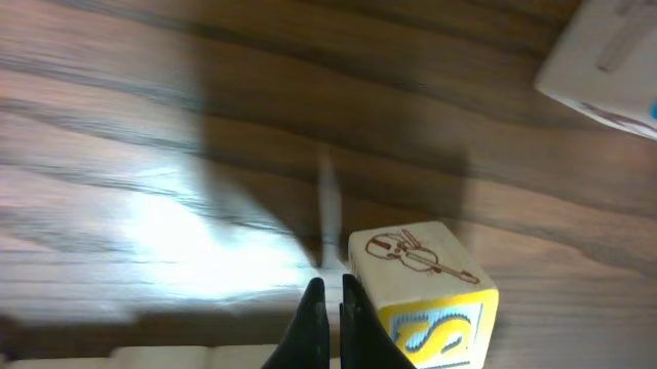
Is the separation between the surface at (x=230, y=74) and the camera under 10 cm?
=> Yes.
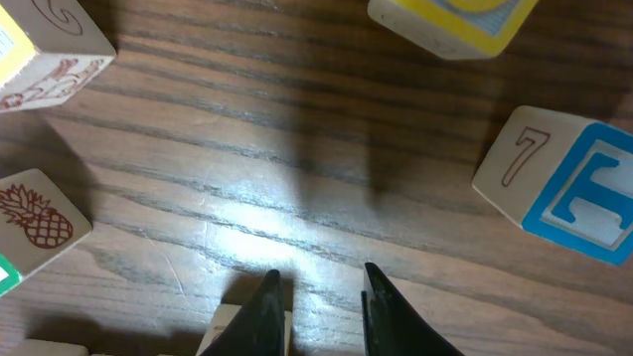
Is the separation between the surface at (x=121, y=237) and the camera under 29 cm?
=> Yes.
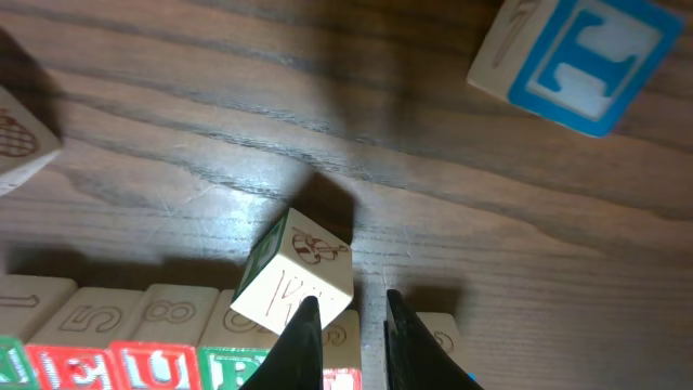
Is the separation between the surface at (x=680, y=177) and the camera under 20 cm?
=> Yes.
